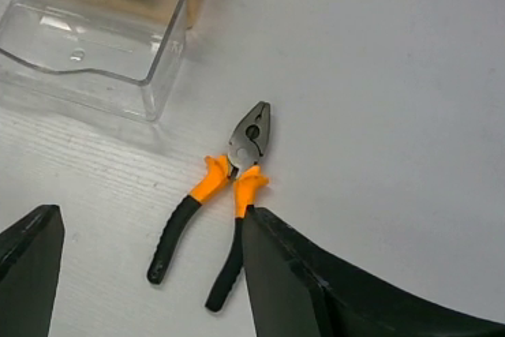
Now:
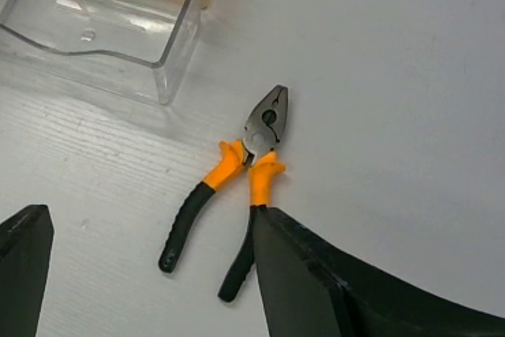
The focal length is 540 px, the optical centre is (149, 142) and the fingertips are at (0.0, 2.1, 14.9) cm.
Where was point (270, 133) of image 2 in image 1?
[254, 148]
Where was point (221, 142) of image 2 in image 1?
[207, 157]
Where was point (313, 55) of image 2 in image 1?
[294, 72]
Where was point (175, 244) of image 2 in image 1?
[163, 256]
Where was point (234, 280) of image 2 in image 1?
[220, 290]
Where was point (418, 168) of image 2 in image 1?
[398, 179]
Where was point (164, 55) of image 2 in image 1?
[150, 73]
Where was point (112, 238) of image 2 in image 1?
[102, 251]
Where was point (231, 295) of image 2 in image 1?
[218, 305]
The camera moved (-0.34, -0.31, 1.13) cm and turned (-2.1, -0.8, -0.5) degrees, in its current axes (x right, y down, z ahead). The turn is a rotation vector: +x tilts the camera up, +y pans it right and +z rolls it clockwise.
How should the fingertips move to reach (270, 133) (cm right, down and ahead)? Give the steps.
In image 1: (254, 148)
Lens distortion: small
Corrected for the turn = (254, 148) rotated by (2.1, 0.8, 0.5) degrees = (262, 129)
Disparity in x = 262 - 270 = -8 px, too small to triangulate
Depth by eye ≈ 34.4 cm
Right of the camera = (x - centre x) * depth / focal length = (270 - 149) * 34.4 / 540 = 7.7 cm
Down from the camera = (y - centre y) * depth / focal length = (133 - 142) * 34.4 / 540 = -0.6 cm
From the fingertips = (right, down, depth) - fingertips = (7.7, -0.6, 34.4) - (0.0, 2.1, 14.9) = (7.7, -2.7, 19.5) cm
Would closing now pinch that exact spot? no
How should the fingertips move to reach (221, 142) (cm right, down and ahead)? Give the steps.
In image 1: (207, 157)
Lens distortion: small
Corrected for the turn = (207, 157) rotated by (2.1, 0.8, 0.5) degrees = (215, 138)
Disparity in x = 215 - 221 = -6 px, too small to triangulate
Depth by eye ≈ 34.8 cm
Right of the camera = (x - centre x) * depth / focal length = (221 - 149) * 34.8 / 540 = 4.6 cm
Down from the camera = (y - centre y) * depth / focal length = (142 - 142) * 34.8 / 540 = 0.0 cm
From the fingertips = (right, down, depth) - fingertips = (4.6, 0.0, 34.8) - (0.0, 2.1, 14.9) = (4.6, -2.1, 19.9) cm
Would closing now pinch that exact spot? no
